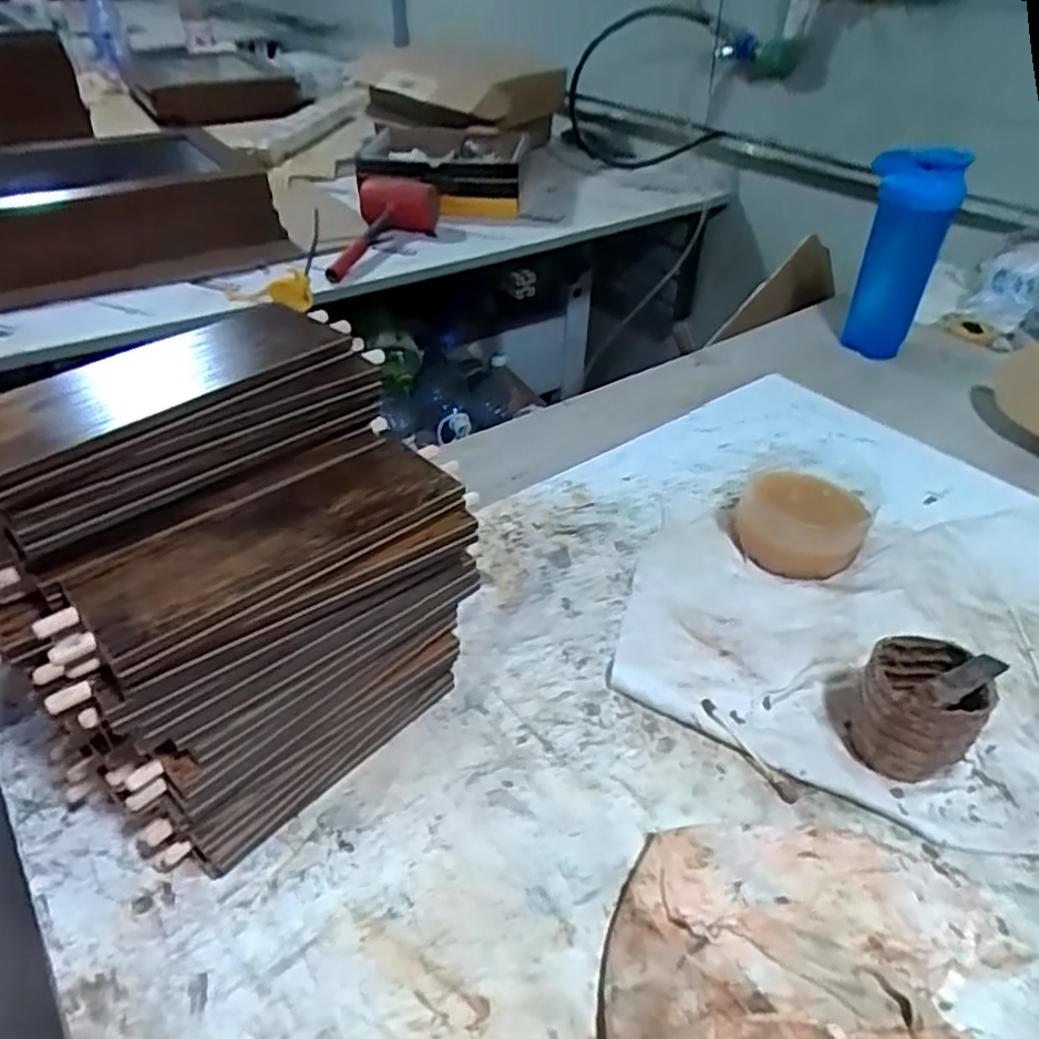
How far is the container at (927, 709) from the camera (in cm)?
47.3
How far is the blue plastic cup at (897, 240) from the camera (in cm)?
90.6
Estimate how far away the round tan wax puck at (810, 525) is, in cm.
61.4
